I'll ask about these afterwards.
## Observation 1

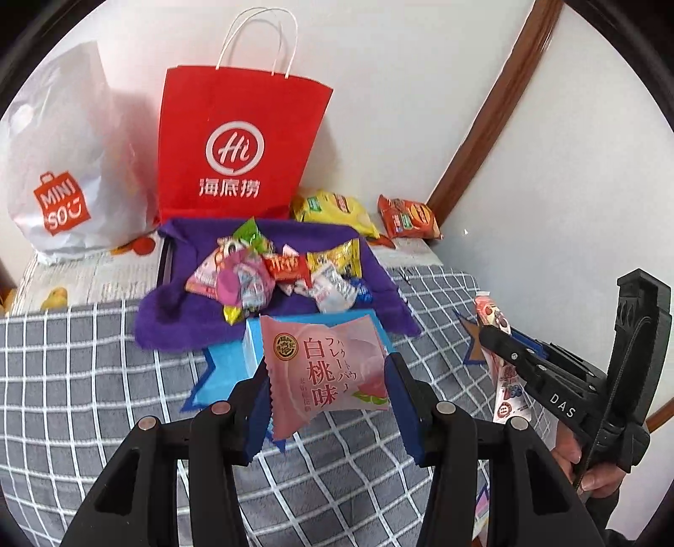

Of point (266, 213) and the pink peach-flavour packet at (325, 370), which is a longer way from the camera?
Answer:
point (266, 213)
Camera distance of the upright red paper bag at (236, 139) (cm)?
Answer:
roughly 29.6 cm
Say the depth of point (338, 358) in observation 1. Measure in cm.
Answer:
roughly 11.2 cm
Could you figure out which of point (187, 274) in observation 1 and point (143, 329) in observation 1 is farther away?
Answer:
point (187, 274) in observation 1
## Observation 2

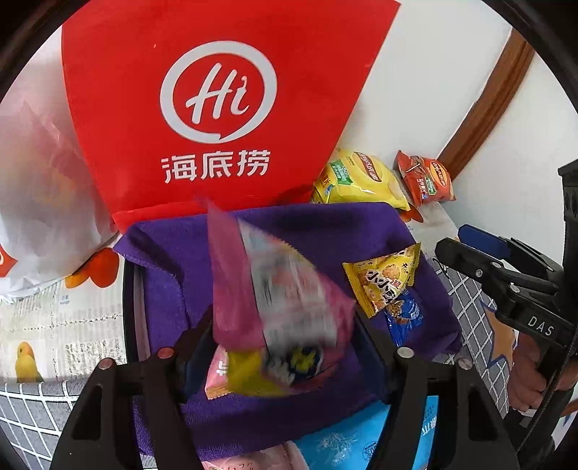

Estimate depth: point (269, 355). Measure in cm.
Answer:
roughly 7.7 cm
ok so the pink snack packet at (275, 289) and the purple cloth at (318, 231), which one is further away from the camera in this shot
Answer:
the purple cloth
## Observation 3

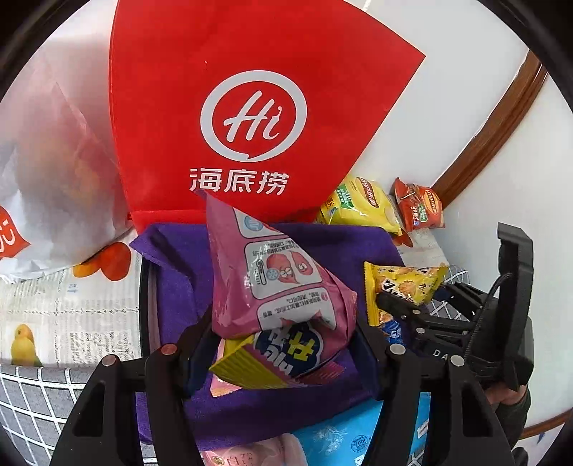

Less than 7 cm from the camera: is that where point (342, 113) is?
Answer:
no
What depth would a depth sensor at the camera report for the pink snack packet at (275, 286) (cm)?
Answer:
roughly 8.2 cm
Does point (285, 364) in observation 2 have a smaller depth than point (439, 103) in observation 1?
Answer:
yes
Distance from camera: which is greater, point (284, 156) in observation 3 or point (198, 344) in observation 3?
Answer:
point (284, 156) in observation 3
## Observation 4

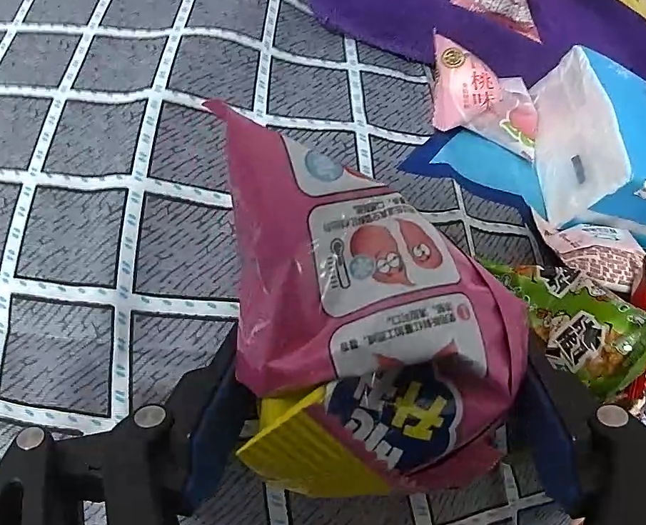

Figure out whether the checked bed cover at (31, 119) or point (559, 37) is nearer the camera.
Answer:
the checked bed cover at (31, 119)
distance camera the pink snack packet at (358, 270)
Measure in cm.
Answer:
roughly 8.5 cm
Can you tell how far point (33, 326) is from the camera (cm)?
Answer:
roughly 11.2 cm
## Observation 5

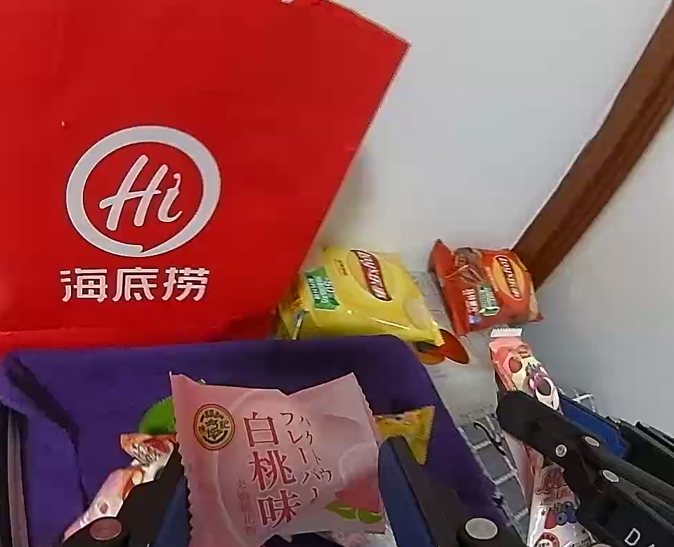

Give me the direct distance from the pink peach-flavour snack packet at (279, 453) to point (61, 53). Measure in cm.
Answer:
roughly 17.8 cm
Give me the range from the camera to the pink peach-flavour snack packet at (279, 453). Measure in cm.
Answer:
roughly 10.4 cm
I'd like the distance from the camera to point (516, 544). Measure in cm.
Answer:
roughly 6.3 cm
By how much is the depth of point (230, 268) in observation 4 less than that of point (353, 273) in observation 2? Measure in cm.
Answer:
10.0 cm
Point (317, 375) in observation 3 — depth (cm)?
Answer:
roughly 9.3 cm
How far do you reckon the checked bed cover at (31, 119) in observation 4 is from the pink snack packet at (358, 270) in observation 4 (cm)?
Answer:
roughly 14.1 cm
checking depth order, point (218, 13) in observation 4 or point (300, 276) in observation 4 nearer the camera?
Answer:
point (300, 276) in observation 4
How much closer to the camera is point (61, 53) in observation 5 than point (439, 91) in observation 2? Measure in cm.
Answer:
12.5 cm
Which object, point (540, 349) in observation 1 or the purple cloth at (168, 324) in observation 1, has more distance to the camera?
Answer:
the purple cloth at (168, 324) in observation 1
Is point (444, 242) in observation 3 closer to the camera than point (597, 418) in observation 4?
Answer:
no
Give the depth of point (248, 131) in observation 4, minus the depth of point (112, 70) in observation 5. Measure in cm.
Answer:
-6.9 cm
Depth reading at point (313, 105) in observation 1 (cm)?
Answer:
roughly 28.8 cm
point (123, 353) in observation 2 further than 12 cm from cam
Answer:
yes
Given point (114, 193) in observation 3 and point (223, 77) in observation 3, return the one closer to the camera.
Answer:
point (223, 77) in observation 3
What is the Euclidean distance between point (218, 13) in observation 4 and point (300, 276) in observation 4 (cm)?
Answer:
roughly 15.6 cm
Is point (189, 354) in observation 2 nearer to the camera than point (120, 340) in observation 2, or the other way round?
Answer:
point (189, 354) in observation 2
